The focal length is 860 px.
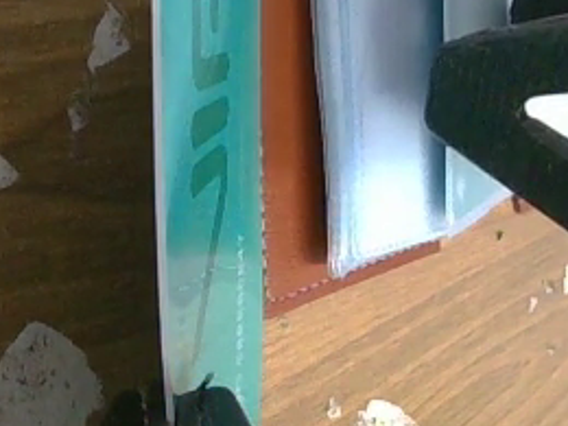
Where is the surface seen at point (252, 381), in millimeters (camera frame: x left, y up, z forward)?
(5, -25, 130)

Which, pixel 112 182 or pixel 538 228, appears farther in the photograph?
pixel 538 228

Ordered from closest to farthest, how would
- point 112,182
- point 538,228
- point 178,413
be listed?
point 178,413, point 112,182, point 538,228

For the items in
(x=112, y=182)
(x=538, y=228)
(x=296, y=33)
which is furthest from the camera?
(x=538, y=228)

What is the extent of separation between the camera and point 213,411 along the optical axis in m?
0.086

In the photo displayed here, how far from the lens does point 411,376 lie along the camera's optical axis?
0.187 meters

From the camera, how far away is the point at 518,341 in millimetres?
235

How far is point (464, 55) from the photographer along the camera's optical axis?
0.135 m

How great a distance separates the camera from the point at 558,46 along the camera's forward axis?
126 millimetres

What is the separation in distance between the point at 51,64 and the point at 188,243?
0.028 metres

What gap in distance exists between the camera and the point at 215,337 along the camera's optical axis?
11.6 cm

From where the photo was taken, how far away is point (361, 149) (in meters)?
0.145

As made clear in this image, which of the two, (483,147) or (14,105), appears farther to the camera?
(483,147)

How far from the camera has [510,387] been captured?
9.12 inches

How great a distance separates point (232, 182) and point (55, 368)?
0.034 meters

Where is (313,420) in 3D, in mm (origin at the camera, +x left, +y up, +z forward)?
(-5, -37, 158)

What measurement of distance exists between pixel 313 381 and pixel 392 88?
0.053 m

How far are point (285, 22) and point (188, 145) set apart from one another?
38 mm

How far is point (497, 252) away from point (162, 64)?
143 millimetres

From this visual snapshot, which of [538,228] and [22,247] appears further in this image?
[538,228]

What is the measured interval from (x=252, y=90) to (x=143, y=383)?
0.044m

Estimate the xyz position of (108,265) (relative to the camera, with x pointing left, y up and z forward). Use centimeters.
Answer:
(2.4, -0.7, 11.4)

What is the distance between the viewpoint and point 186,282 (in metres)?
0.107
